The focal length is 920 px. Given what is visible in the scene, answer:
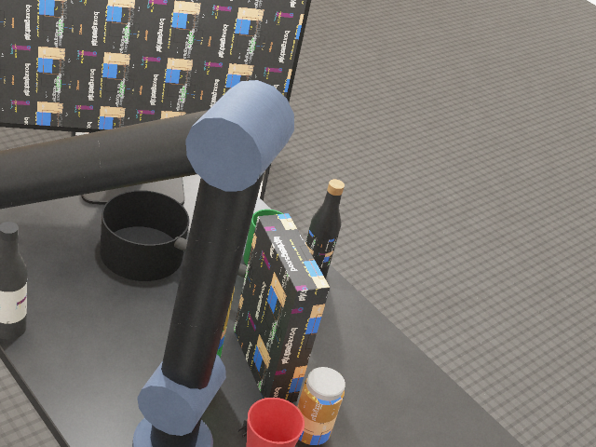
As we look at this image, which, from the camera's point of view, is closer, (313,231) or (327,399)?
(327,399)

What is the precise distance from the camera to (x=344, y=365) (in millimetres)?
1713

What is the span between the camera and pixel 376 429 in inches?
63.27

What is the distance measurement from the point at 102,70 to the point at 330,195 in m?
0.521

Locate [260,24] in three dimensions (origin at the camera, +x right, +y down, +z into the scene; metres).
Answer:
(-0.075, -0.396, 1.822)

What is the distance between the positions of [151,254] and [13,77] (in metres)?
0.452

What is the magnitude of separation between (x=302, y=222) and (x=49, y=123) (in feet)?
5.660

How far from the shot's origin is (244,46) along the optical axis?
1847 millimetres

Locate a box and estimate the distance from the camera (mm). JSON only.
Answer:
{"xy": [279, 307], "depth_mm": 1501}

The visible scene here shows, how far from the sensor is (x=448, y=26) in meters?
5.186

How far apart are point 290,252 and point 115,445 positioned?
41.9 centimetres

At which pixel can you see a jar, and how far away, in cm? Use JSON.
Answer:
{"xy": [320, 404], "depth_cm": 148.3}

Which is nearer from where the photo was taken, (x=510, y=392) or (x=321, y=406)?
(x=321, y=406)

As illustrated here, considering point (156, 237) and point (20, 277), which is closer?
point (20, 277)

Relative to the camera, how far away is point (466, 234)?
3662 millimetres

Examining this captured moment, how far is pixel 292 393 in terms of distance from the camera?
1.601 meters

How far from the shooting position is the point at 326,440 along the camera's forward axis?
155.7cm

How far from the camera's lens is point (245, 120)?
3.416 feet

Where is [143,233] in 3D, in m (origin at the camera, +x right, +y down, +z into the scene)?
(-0.318, 0.020, 1.890)
